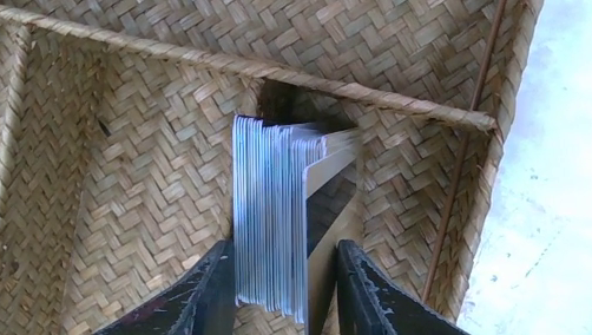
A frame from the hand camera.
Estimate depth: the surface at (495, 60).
About 0.209m
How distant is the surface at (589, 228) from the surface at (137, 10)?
About 0.222m
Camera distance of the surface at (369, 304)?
About 0.095m
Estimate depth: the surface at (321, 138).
About 0.152m
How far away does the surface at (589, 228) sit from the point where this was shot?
About 0.216m
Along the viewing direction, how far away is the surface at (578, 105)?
About 0.212m
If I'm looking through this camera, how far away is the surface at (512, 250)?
About 0.221m
